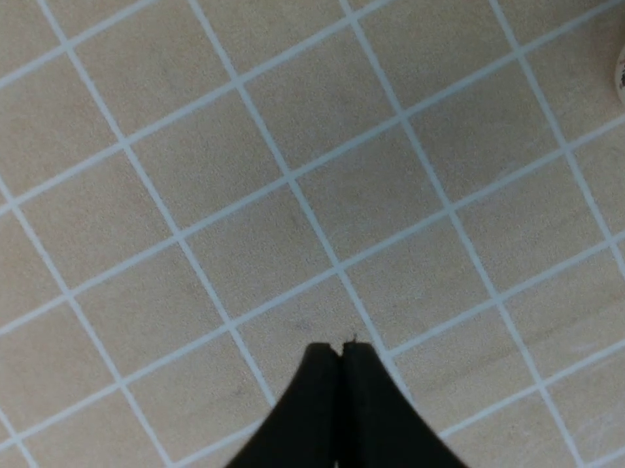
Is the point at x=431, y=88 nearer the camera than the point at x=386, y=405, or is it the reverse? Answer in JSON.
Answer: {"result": "point at x=386, y=405"}
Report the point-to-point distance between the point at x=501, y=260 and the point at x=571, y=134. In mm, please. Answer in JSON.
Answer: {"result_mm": 53}
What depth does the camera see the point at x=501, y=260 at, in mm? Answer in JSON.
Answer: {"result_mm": 221}
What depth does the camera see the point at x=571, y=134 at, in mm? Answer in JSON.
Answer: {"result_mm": 217}
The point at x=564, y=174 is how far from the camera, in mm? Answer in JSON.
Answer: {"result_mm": 218}
